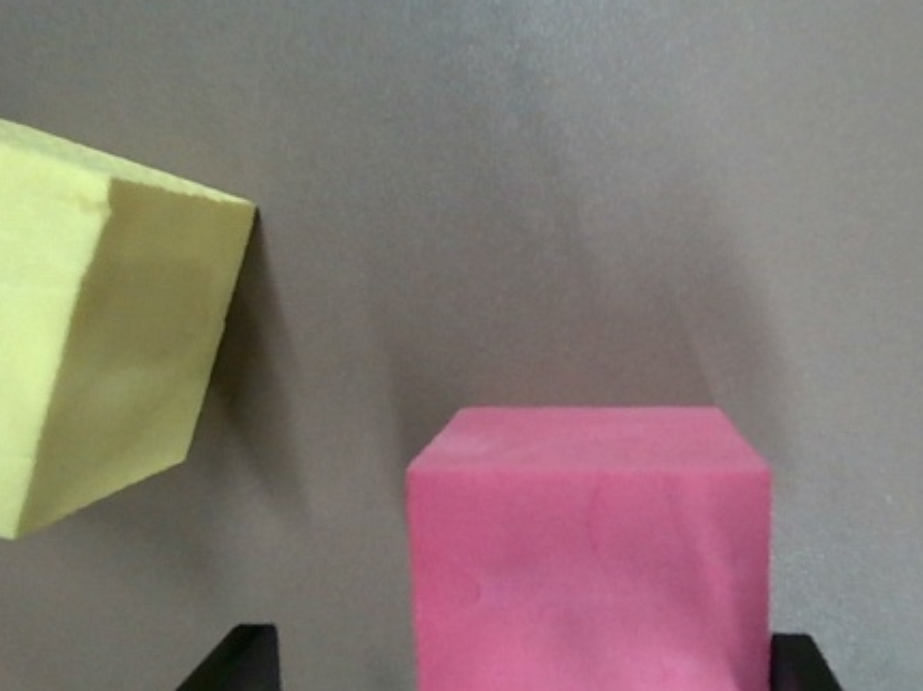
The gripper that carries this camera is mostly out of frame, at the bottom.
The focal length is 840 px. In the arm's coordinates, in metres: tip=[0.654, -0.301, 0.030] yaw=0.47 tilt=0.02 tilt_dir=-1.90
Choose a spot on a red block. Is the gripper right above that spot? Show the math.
Red block: pixel (593, 606)
Where the gripper would land: (525, 675)
Gap right in the image: about 0.014 m
Gap up in the image: about 0.025 m
Image right, in the arm's axes = (cos(yaw), sin(yaw)) = (cos(0.47), sin(0.47)) = (0.892, 0.453)
Image up, in the arm's axes = (-sin(yaw), cos(yaw)) = (-0.453, 0.892)
Move = gap right * image right + gap up * image up = 0.014 * (0.892, 0.453) + 0.025 * (-0.453, 0.892) = (0.001, 0.029) m
Target = tip + move = (0.654, -0.301) + (0.001, 0.029) = (0.655, -0.272) m
Length of the move = sqrt(0.001^2 + 0.029^2) = 0.029 m
Lined up (within 0.02 m)? 0.029 >= 0.02, so no
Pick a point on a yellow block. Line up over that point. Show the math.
Yellow block: pixel (46, 342)
Where the gripper would land: (525, 675)
Gap right in the image: about -0.076 m
Gap up in the image: about 0.070 m
Image right, in the arm's axes = (cos(yaw), sin(yaw)) = (cos(0.47), sin(0.47)) = (0.892, 0.453)
Image up, in the arm's axes = (-sin(yaw), cos(yaw)) = (-0.453, 0.892)
Move = gap right * image right + gap up * image up = -0.076 * (0.892, 0.453) + 0.070 * (-0.453, 0.892) = (-0.100, 0.028) m
Target = tip + move = (0.654, -0.301) + (-0.100, 0.028) = (0.554, -0.273) m
Length of the move = sqrt((-0.100)^2 + 0.028^2) = 0.104 m
Lined up before the move (within 0.02 m)? 0.104 >= 0.02, so no
